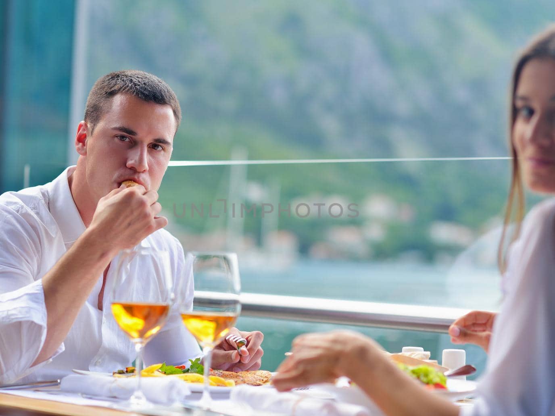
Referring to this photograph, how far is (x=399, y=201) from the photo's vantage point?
1508 centimetres

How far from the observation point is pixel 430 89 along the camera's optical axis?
59.3 feet

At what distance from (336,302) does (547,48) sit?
1.47 meters

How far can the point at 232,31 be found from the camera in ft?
58.9

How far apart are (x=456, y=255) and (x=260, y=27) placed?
8003mm

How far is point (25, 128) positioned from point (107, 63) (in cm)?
1304

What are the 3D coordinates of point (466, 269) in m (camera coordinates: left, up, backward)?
(-0.92, -0.30, -3.26)

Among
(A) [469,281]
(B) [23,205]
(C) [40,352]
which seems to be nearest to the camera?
(C) [40,352]

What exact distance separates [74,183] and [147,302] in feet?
2.94

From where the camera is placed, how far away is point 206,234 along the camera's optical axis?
15.2 m

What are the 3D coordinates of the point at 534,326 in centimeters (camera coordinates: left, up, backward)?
(-31, -14, -81)

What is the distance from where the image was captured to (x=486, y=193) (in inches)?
592

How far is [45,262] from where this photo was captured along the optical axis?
1.59 m

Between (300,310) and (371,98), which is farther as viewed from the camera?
(371,98)

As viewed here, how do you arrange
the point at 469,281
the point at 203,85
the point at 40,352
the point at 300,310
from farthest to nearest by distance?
the point at 203,85 → the point at 469,281 → the point at 300,310 → the point at 40,352

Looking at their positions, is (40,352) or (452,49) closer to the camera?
(40,352)

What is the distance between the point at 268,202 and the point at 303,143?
15.2 meters

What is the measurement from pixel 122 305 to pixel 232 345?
22.4 inches

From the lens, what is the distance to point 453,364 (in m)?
1.34

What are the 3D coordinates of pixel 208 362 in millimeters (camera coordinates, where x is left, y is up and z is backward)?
(105, -235, -1008)

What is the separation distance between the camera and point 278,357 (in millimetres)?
2926

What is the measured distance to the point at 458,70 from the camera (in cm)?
1787

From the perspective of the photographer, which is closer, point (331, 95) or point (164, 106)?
point (164, 106)
